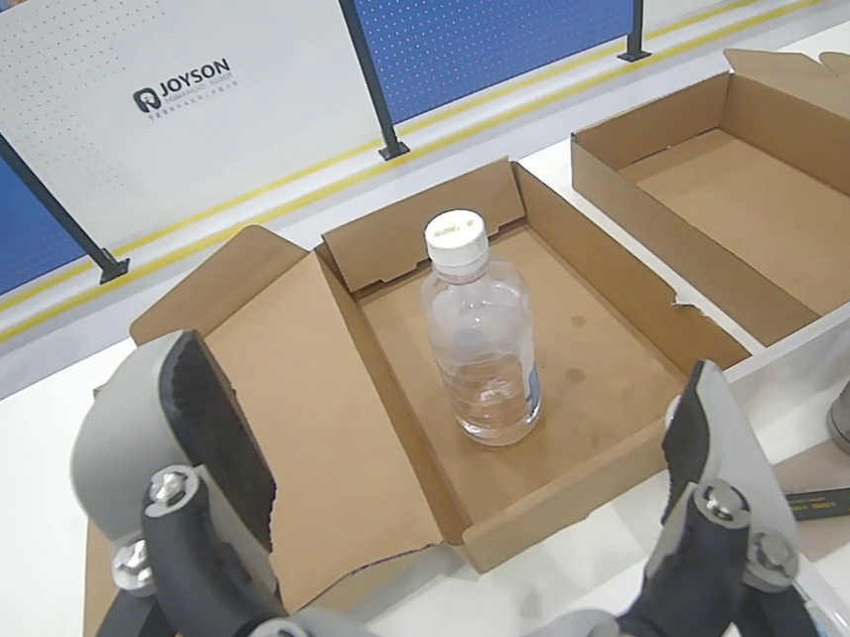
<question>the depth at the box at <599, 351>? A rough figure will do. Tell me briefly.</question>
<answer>0.39 metres or so.</answer>
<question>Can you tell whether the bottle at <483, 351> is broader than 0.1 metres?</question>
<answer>No.</answer>
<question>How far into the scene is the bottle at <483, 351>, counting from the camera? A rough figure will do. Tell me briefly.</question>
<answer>I'd estimate 0.27 metres.</answer>
